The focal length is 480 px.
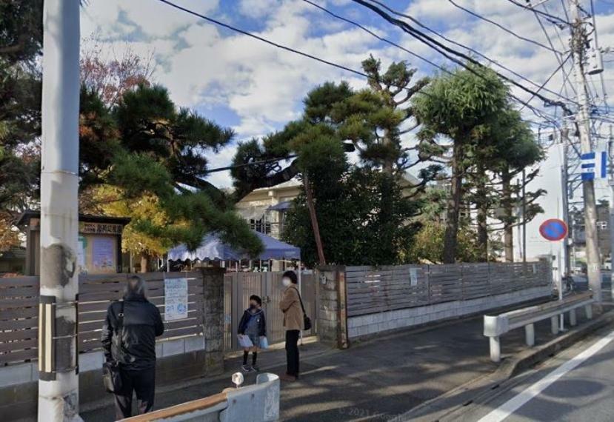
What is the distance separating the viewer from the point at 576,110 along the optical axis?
56.6ft

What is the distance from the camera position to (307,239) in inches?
487

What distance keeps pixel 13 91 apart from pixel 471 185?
64.6 ft

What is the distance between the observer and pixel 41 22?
6.62 m

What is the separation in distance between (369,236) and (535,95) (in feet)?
20.4

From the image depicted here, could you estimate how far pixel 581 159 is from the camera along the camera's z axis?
16969 millimetres

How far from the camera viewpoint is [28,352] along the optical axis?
5293mm

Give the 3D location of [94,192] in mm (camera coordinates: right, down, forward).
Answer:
(-4672, -399, 10625)

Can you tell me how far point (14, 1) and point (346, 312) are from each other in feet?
24.5

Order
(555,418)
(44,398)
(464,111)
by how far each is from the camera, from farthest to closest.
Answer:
1. (464,111)
2. (555,418)
3. (44,398)

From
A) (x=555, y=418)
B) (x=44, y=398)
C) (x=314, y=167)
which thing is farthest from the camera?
(x=314, y=167)

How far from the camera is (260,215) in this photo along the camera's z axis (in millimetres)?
24125

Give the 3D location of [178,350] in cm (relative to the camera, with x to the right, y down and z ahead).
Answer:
(-182, 198, 686)

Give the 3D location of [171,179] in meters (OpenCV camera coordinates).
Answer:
(-1.95, -0.45, 6.95)

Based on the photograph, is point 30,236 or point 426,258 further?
point 426,258

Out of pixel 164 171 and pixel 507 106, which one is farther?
pixel 507 106

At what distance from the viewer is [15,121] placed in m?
6.90

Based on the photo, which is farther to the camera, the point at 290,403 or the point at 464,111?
the point at 464,111

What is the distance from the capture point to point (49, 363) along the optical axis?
3.35 metres

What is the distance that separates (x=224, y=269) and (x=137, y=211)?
159 cm

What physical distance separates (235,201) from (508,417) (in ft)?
20.0

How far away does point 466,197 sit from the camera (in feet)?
75.1

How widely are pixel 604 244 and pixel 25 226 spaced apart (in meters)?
69.3
